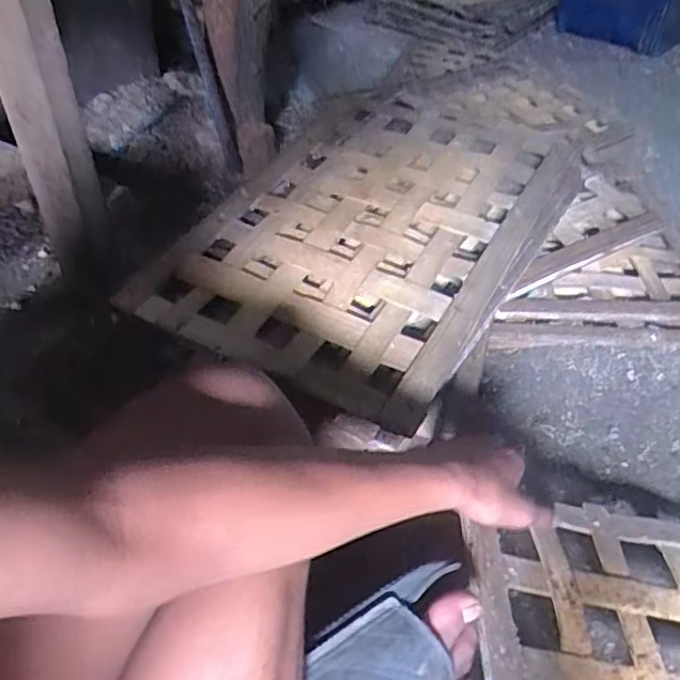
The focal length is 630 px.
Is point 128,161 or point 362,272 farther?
point 128,161

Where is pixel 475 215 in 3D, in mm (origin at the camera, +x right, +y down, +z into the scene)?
(166, -153, 770)

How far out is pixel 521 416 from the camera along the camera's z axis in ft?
2.35

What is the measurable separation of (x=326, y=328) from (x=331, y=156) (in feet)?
1.06

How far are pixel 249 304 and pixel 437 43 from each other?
3.884ft

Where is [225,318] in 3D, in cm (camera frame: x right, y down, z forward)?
(-11.9, -2.3, 65.0)

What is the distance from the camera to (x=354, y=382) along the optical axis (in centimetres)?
58.5

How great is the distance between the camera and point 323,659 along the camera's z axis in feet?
1.37

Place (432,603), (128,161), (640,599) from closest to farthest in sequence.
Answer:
(432,603), (640,599), (128,161)

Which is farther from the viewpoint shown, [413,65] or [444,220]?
[413,65]

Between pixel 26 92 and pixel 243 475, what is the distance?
1.639ft

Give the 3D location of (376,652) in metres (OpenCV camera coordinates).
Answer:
(0.024, 0.207, 0.415)

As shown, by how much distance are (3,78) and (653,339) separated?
79.4 centimetres

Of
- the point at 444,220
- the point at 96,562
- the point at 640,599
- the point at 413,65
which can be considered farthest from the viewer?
the point at 413,65

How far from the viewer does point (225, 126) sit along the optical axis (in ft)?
3.42

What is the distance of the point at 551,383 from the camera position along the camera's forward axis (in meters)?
0.76

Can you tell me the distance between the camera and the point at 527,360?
2.568ft

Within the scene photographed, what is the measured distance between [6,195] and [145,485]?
19.25 inches

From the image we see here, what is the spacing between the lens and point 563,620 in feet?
1.58

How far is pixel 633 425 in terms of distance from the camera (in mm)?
717

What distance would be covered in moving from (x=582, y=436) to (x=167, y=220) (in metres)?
0.67

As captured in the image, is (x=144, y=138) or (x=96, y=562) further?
(x=144, y=138)

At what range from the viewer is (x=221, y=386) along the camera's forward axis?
403mm
